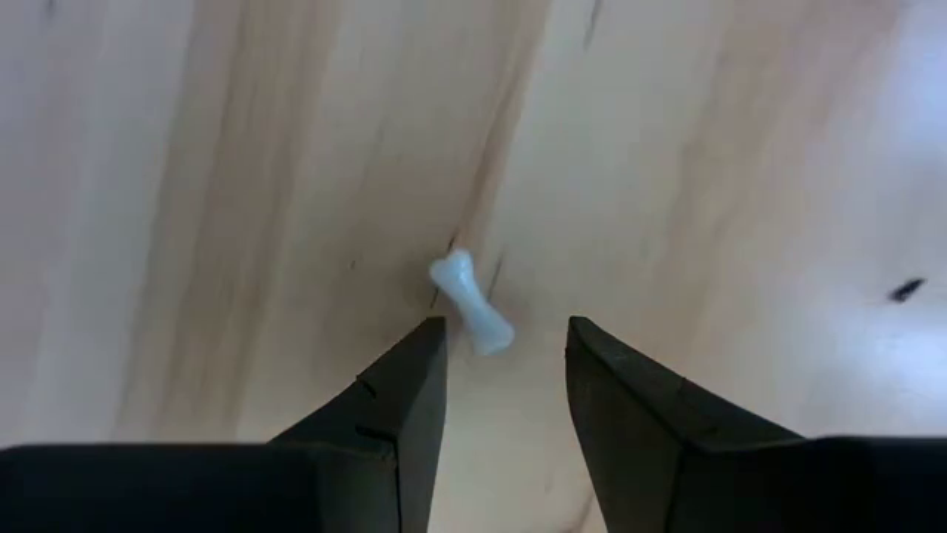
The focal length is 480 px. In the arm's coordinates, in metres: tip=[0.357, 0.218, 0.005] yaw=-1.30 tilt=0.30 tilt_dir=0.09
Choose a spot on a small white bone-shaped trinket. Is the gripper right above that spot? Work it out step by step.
Small white bone-shaped trinket: pixel (471, 302)
Spot straight below the gripper: (512, 341)
Gap right in the picture: about -0.011 m
Gap up in the picture: about 0.010 m
Picture right, in the arm's axes = (cos(yaw), sin(yaw)) = (cos(-1.30), sin(-1.30)) = (0.267, -0.964)
Picture up, in the arm's axes = (-sin(yaw), cos(yaw)) = (0.964, 0.267)
Move = gap right * picture right + gap up * picture up = -0.011 * (0.267, -0.964) + 0.010 * (0.964, 0.267) = (0.007, 0.013) m
Target = tip + move = (0.357, 0.218) + (0.007, 0.013) = (0.364, 0.231) m
Length of the move = sqrt(0.007^2 + 0.013^2) = 0.015 m
Lined up (within 0.02 m)? 0.015 < 0.02, so yes
